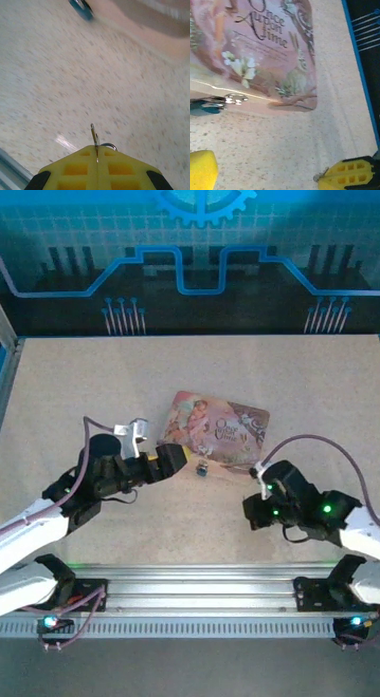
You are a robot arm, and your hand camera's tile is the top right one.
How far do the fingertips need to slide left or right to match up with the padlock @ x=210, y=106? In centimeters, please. left by 9.9
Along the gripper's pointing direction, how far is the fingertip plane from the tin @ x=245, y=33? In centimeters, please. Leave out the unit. 14.1
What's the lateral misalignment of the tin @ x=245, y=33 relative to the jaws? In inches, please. left by 2.7
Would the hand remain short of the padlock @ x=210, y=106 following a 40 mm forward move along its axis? yes
